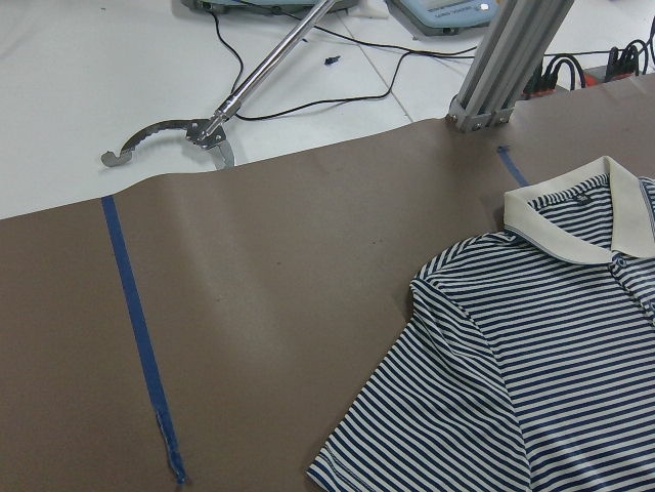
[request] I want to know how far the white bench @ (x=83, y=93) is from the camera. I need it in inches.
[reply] 25 in
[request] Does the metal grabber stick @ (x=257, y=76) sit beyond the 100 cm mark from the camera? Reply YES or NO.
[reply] NO
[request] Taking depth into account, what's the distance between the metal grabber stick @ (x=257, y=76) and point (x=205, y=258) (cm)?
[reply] 33 cm
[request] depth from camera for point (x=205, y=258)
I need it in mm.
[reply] 405 mm
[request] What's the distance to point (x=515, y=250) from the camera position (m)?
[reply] 0.45 m
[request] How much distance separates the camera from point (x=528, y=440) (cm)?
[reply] 35 cm
